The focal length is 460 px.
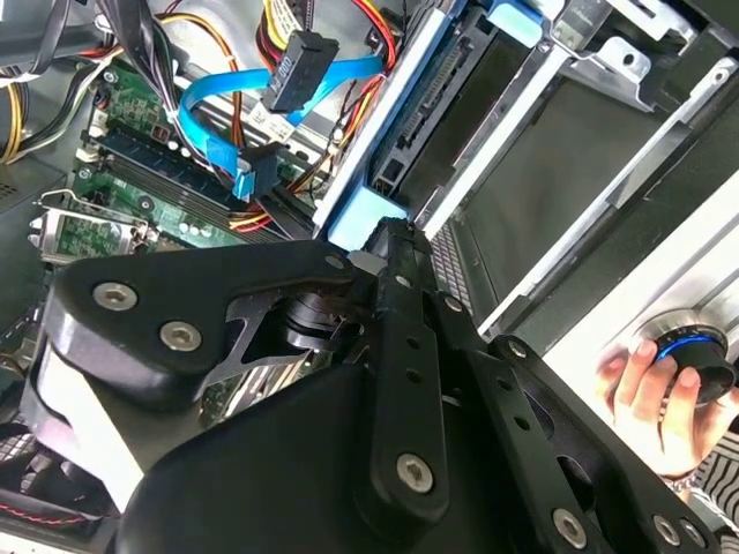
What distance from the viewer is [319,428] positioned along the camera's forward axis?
0.070 meters

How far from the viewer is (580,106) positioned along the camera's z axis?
231mm

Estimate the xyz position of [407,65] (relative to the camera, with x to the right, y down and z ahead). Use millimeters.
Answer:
(13, -71, 154)

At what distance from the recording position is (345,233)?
0.584 ft

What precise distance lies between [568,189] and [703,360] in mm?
241

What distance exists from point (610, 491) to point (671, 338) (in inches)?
13.54

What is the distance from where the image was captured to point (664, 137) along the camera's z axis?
0.474 feet

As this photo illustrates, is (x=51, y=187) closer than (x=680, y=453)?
Yes

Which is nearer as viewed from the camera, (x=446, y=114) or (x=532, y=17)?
(x=532, y=17)

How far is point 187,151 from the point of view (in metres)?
0.291

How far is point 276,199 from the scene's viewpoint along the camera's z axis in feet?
0.813

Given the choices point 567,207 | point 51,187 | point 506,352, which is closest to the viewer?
point 506,352

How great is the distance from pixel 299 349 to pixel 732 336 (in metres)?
0.439

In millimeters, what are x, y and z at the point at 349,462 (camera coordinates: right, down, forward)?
(-3, 28, 67)

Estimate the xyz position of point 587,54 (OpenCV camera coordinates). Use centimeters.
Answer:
(6.9, -6.9, 14.3)

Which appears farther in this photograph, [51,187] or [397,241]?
[51,187]

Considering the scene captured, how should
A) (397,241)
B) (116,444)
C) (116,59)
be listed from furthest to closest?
(116,59)
(397,241)
(116,444)

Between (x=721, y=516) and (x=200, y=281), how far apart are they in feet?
2.612

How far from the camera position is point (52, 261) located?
1.046 ft

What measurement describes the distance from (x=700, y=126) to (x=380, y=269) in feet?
0.354

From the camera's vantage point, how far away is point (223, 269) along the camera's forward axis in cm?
8.9

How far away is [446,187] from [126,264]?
120 millimetres

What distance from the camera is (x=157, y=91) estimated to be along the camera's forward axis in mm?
225
